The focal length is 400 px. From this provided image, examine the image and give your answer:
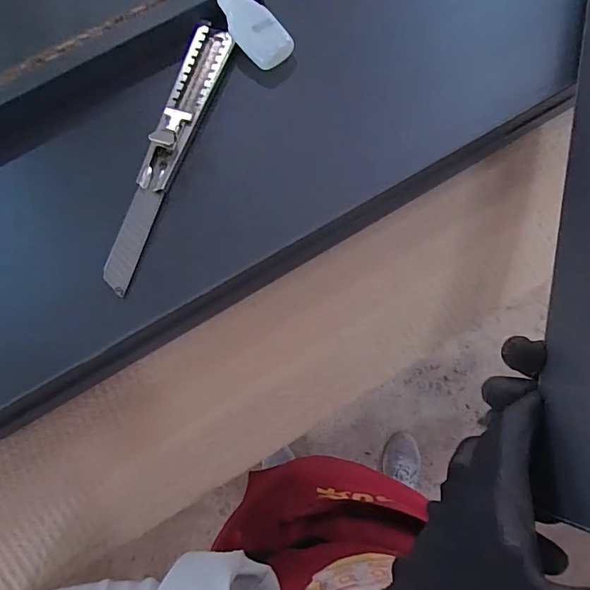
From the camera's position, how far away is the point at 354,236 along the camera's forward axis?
294 millimetres

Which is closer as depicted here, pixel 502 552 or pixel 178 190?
pixel 502 552

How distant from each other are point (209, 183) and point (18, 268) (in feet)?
0.52

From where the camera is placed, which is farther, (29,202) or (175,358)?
(29,202)

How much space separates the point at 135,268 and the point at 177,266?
2.5 centimetres

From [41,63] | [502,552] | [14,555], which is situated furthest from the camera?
[41,63]

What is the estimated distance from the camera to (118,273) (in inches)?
9.77

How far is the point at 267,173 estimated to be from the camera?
0.962 ft

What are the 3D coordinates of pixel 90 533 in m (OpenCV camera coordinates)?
(-0.131, 0.153, 0.258)

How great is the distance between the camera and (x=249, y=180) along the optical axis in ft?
0.94

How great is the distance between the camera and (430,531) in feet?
0.59

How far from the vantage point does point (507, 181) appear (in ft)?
0.99

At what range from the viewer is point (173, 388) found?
0.27m

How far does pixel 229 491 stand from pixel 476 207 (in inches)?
42.01

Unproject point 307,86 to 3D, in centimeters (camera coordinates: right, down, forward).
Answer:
(0.9, -15.6, 30.1)

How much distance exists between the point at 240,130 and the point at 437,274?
17.4cm

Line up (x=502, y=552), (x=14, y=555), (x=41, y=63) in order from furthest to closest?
(x=41, y=63), (x=14, y=555), (x=502, y=552)

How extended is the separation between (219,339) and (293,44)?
219 mm

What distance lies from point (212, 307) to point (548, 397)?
204 millimetres

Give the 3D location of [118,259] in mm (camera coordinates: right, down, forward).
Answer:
(-110, -22, 250)

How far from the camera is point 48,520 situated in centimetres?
25.2

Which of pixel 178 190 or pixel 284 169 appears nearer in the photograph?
pixel 178 190

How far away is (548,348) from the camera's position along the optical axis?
0.736ft
